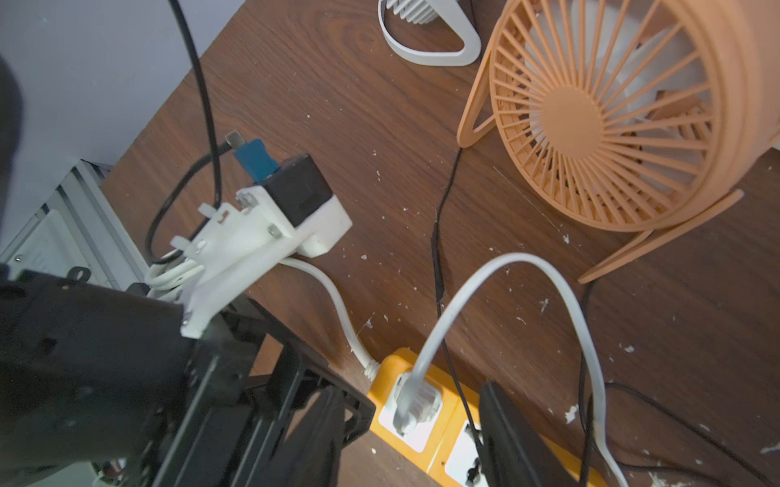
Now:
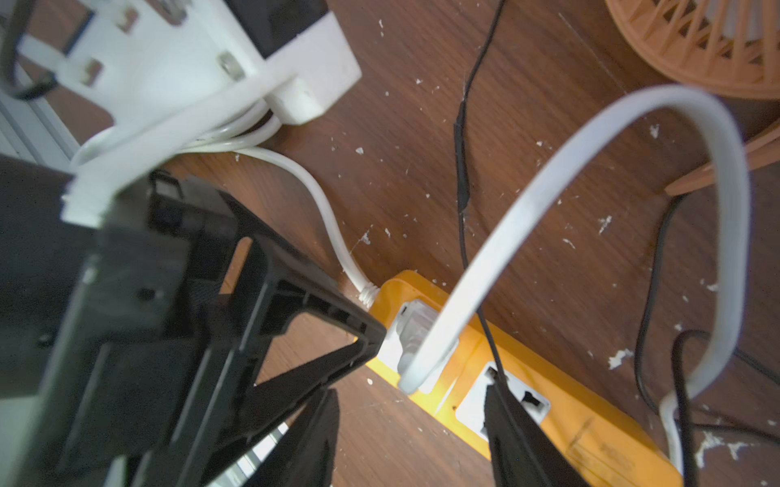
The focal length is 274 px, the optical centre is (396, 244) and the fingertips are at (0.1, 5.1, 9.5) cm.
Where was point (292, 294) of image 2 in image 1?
[310, 378]
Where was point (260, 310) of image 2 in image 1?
[292, 392]
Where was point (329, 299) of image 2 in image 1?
[335, 381]
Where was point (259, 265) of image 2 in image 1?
[292, 360]
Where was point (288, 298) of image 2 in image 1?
[308, 382]
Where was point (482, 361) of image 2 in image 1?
[461, 419]
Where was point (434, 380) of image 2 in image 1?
[425, 440]
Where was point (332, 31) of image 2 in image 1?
[334, 205]
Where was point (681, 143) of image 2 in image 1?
[585, 246]
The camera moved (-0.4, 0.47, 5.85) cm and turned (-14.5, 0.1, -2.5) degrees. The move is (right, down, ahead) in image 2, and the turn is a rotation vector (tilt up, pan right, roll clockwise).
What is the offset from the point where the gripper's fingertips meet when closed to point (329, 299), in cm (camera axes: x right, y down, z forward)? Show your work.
Match in image 1: (335, 381)
Lens distortion: small
Corrected for the turn = (335, 381) rotated by (14.5, -0.1, 2.5) degrees = (336, 300)
Parallax in x = 336 - 329 = 7 px, too small to triangulate
Estimated depth ≈ 10.1 cm
Right of the camera = (x - centre x) · depth / focal length = (329 - 396) · 10.1 / 274 = -2.5 cm
Down from the camera = (y - centre y) · depth / focal length = (299 - 244) · 10.1 / 274 = 2.0 cm
Offset = (right, down, depth) - fingertips = (-2.5, 2.0, 10.1) - (0.1, 5.1, 9.5) = (-2.6, -3.1, 0.6) cm
If I closed now, would that point be between the fingertips? no
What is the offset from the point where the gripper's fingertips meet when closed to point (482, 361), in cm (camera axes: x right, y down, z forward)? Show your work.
Match in image 1: (461, 419)
Lens distortion: small
Corrected for the turn = (461, 419) rotated by (14.5, -0.1, 2.5) degrees = (448, 336)
Parallax in x = 448 - 482 = -34 px
Pixels from centre = 448 - 396 = 52 px
Depth = (focal length · move right - pixels from centre · move ahead) / parallax = (274 · (-0.4) - 52 · 5.85) / (-34) = (-109.6 - 304.2) / (-34) = -413.8 / (-34) = 12.2 cm
Right of the camera ≈ 3.8 cm
Down from the camera ≈ 4.9 cm
Offset = (right, down, depth) - fingertips = (3.8, 4.9, 12.2) - (0.1, 5.1, 9.5) = (3.7, -0.2, 2.7) cm
If I closed now, would that point be between the fingertips? no
